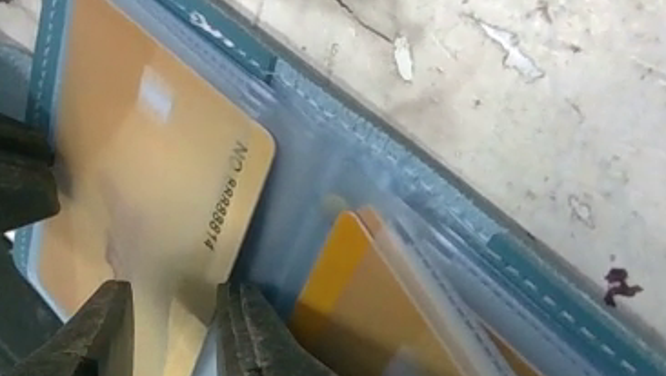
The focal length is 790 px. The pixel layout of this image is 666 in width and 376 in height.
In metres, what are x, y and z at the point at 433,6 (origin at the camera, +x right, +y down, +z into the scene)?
(0.013, -0.025, 0.110)

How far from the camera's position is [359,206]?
0.123 metres

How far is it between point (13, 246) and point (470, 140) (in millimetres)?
147

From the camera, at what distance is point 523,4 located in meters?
0.103

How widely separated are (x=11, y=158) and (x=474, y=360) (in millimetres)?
97

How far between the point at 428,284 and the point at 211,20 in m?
0.055

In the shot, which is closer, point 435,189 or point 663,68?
point 663,68

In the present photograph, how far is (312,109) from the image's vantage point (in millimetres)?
122

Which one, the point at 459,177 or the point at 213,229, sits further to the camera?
the point at 213,229

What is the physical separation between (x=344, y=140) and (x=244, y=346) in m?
0.035

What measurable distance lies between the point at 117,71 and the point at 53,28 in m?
0.020

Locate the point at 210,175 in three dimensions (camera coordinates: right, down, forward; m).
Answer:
(-0.022, -0.002, 0.138)

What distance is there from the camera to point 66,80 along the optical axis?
0.155 metres

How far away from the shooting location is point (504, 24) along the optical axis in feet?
0.345

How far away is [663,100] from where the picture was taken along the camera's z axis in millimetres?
97

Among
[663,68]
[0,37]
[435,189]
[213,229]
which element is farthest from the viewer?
[0,37]

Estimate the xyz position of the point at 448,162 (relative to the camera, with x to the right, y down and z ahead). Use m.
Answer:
(0.016, -0.004, 0.117)

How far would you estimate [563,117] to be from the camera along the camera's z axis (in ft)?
0.343

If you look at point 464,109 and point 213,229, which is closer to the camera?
point 464,109

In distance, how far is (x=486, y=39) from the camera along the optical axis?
0.352 feet

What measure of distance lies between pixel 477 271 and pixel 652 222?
0.023 m

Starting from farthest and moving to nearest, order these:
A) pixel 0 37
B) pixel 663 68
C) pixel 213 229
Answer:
pixel 0 37 → pixel 213 229 → pixel 663 68

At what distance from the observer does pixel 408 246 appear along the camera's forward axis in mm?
119
